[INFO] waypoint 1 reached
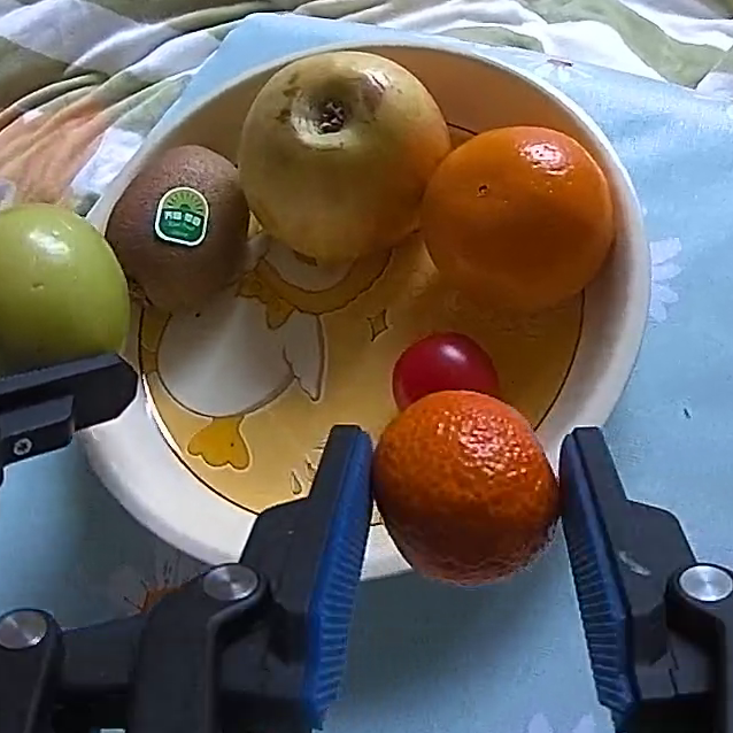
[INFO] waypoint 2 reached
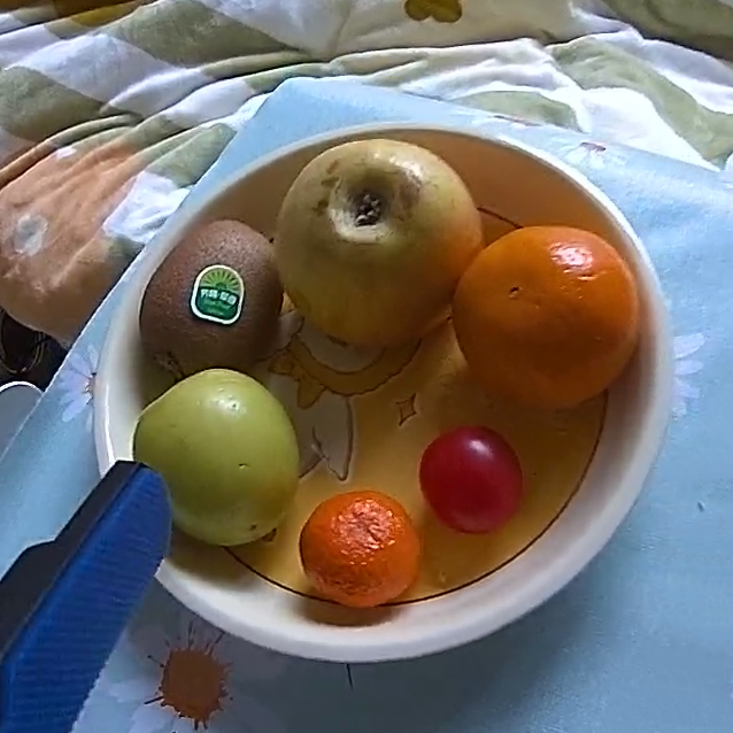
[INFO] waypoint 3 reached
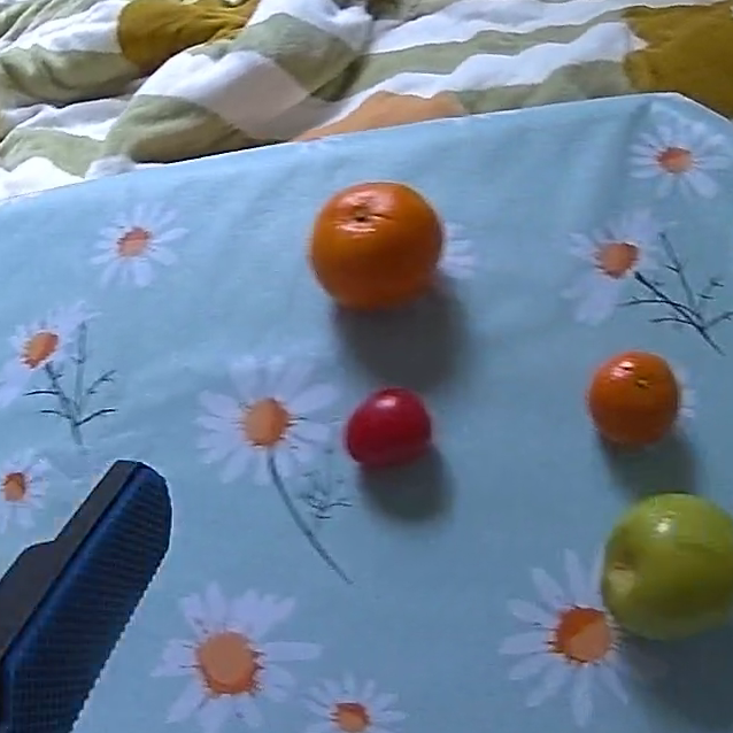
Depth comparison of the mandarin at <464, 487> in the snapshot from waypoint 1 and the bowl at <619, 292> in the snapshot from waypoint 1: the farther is the bowl.
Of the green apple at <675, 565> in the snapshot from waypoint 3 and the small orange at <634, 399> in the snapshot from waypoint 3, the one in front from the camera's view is the green apple.
